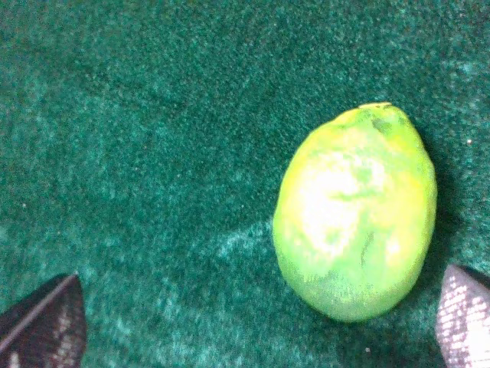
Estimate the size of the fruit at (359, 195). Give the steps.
Actual size ≈ 8.4 cm
Opposite edges: (331, 317), (381, 102)
Size in pixels = sqrt((381 - 331)^2 + (317 - 102)^2) = 221 px
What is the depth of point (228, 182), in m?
0.23
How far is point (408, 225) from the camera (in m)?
0.16
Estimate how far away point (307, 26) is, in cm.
21.2
